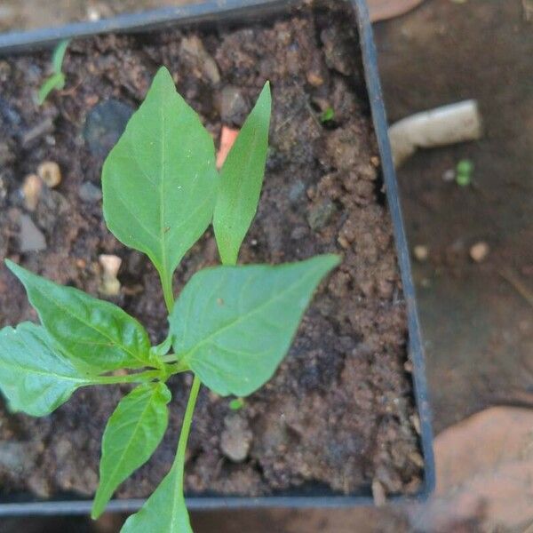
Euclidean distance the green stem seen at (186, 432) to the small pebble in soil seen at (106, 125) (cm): 7
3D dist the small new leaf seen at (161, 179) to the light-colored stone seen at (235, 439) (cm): 6
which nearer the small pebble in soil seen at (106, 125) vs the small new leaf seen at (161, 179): small new leaf
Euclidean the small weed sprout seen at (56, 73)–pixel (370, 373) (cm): 9
